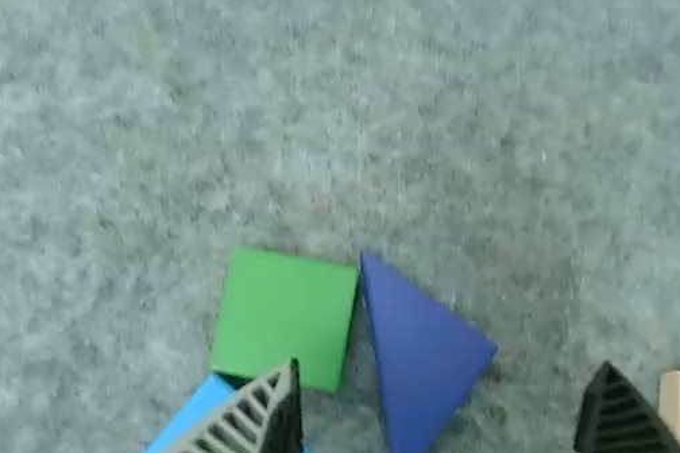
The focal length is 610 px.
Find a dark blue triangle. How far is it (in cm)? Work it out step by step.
Location: (418, 355)
Edges: (378, 369), (496, 350)
Size in pixels = sqrt((496 - 378)^2 + (369 - 350)^2) = 120 px
Actual size: about 3.4 cm
Depth = focal length * actual size / size in pixels = 610 * 3.4 / 120 = 17.3 cm
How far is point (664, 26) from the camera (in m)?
0.230
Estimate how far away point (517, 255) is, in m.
0.192
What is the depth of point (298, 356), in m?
0.162
